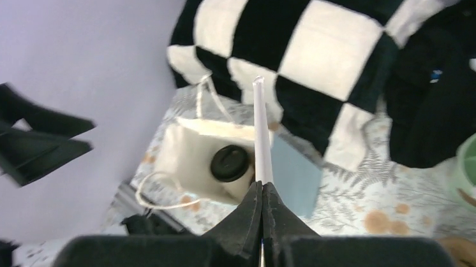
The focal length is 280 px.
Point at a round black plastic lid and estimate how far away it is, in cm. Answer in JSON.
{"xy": [229, 166], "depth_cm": 56.4}
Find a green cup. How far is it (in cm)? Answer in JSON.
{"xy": [475, 150], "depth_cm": 39.3}
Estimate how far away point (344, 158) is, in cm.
57.9
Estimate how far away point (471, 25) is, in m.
0.51
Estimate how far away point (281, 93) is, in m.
0.59
